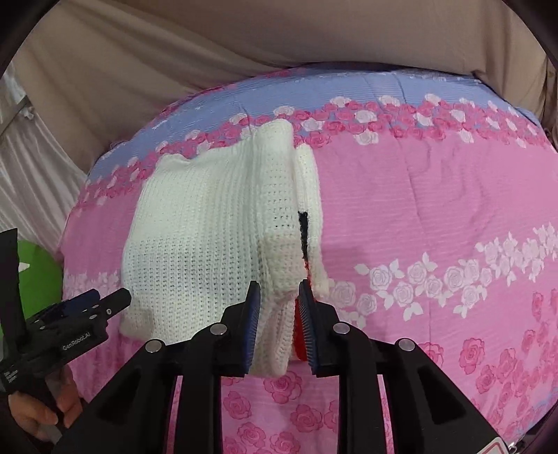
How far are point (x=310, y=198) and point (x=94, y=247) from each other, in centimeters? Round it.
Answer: The distance is about 47 cm.
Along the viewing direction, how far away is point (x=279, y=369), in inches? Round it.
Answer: Roughly 6 in.
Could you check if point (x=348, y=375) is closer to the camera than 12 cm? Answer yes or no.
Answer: Yes
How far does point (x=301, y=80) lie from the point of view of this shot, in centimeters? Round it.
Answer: 39 cm.
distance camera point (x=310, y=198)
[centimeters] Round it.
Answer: Somewhere near 22 cm.
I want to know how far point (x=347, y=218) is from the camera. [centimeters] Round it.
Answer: Its depth is about 23 cm.
